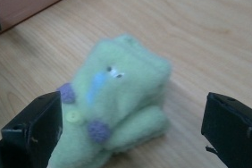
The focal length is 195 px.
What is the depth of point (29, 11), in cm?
25.8
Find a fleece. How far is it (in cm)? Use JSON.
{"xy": [116, 105], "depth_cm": 14.2}
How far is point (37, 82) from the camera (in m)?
0.208
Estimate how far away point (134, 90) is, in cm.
14.1
